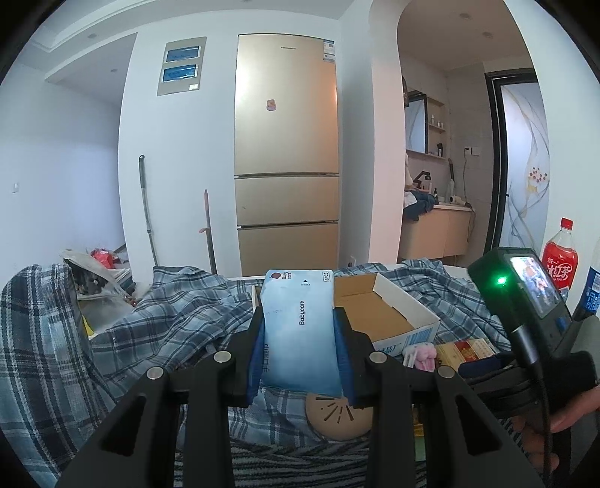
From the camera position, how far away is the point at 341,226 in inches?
69.95

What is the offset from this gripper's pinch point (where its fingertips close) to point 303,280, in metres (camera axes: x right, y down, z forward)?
(0.002, -0.020, -0.004)

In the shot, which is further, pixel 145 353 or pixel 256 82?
pixel 256 82

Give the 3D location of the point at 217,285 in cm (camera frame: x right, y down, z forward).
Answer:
(-17.1, 6.7, 45.3)

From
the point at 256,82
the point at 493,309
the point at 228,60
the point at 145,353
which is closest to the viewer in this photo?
the point at 493,309

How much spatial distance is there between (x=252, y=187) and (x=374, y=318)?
88.3cm

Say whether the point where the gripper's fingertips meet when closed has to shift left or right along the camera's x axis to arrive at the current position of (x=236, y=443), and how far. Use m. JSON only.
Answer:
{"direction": "left", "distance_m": 0.052}

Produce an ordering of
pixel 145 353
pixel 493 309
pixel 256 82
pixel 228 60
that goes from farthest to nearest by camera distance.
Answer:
pixel 228 60 > pixel 256 82 > pixel 145 353 > pixel 493 309

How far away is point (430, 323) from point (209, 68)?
1864 mm

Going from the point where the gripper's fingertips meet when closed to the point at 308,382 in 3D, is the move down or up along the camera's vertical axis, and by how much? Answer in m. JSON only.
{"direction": "down", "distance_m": 0.021}

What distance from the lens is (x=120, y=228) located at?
2.71 meters

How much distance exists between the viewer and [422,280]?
1.414 ft

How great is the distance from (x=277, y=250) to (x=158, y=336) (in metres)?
0.92

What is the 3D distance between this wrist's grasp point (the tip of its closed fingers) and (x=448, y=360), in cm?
21.9

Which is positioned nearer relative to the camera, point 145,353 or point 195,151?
point 145,353

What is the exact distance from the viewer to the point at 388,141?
119.7cm

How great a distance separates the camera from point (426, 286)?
0.42 m

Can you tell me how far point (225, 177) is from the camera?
4.798 feet

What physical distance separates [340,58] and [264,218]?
1.50 meters

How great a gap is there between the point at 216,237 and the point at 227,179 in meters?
0.42

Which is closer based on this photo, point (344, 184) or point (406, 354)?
point (406, 354)

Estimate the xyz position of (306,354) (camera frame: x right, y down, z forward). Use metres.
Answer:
(0.003, 0.044, 0.094)

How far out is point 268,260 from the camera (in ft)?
3.86

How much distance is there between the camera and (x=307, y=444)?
152 millimetres

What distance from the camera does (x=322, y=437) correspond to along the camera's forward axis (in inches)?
6.09

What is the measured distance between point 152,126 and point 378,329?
1773mm

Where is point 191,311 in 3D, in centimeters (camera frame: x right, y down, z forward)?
(-17.1, 9.1, 32.6)
